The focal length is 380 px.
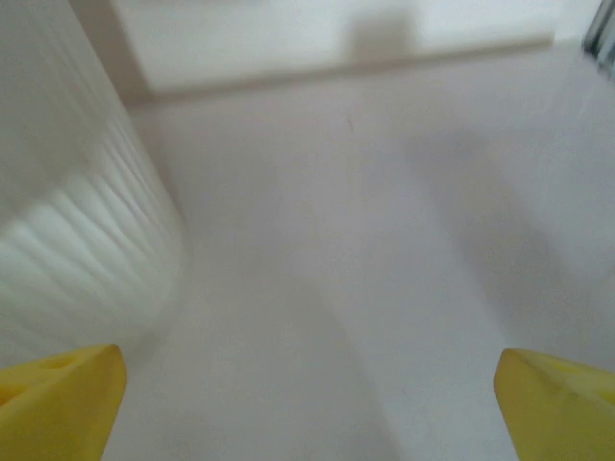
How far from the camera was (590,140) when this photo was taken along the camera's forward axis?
303 millimetres

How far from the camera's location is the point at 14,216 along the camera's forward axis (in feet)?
0.466

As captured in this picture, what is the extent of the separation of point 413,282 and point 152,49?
355 millimetres

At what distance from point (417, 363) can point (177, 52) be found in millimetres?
382

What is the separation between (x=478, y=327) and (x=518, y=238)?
0.243 ft

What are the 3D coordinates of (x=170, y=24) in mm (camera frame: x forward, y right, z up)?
(376, -136, 207)

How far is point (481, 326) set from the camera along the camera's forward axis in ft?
0.742

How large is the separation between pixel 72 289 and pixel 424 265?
0.206 meters

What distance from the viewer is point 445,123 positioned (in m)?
0.338

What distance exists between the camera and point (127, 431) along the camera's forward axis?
0.218 meters

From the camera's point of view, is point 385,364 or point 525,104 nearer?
point 385,364

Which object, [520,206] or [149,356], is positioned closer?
[149,356]

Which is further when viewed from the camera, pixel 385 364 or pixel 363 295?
pixel 363 295

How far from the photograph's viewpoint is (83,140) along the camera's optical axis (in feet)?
0.539

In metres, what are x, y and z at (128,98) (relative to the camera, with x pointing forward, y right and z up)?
(0.429, -0.203, 0.151)

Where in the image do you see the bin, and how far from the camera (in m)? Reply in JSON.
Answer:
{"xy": [77, 211], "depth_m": 0.168}

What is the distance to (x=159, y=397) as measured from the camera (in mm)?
227

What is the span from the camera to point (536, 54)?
1.254 feet
